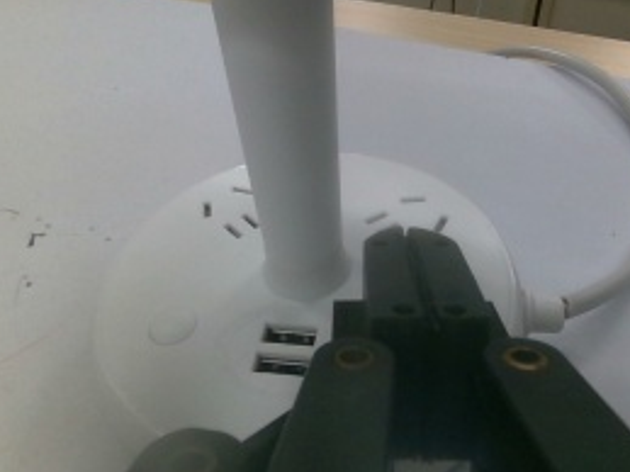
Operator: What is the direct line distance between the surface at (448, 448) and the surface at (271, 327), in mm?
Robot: Approximately 64 mm
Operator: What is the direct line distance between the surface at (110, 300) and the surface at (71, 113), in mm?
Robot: Approximately 177 mm
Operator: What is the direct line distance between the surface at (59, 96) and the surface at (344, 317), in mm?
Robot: Approximately 271 mm
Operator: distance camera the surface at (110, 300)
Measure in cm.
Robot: Approximately 14.5 cm
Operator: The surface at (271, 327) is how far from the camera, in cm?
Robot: Approximately 13.4 cm
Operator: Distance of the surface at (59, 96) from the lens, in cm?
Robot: Approximately 30.0 cm
